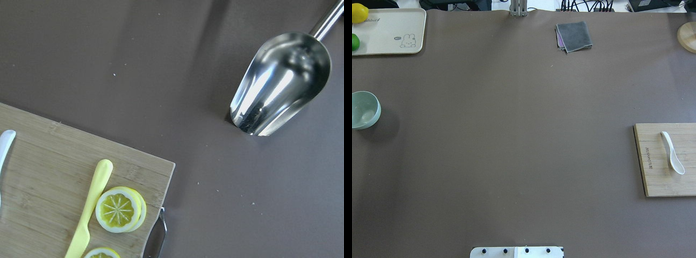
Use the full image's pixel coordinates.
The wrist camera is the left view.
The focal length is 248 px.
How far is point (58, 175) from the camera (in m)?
0.36
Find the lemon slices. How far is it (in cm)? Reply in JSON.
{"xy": [119, 209], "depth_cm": 33.3}
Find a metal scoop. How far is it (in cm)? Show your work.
Pixel: (279, 80)
Opposite edges: (267, 41), (318, 92)
Span in the image = sqrt((318 - 267)^2 + (92 - 41)^2) = 72 px
Real span: about 9.6 cm
Depth = focal length * real span / span in the image = 248 * 9.6 / 72 = 33.1 cm
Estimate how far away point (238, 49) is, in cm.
37.5
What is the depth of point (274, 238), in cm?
34.3
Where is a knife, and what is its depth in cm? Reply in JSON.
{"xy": [88, 210], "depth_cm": 33.9}
